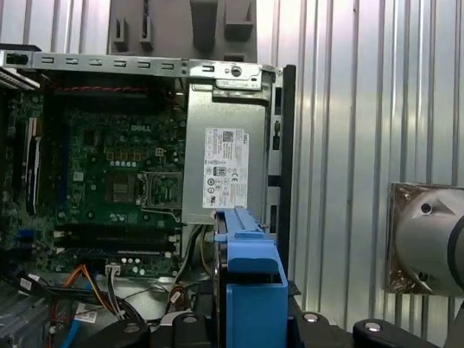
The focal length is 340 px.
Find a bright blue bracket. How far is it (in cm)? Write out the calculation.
Location: (255, 305)
Edge pixels: (227, 288), (287, 283)
Span in the image = √((287 - 227)² + (288 - 283)²) = 60 px
True span ≈ 2.1 cm
Depth = focal length · true span / span in the image = 340 · 2.1 / 60 = 11.9 cm
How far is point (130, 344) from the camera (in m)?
0.100
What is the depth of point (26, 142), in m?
0.460
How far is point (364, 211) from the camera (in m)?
0.499
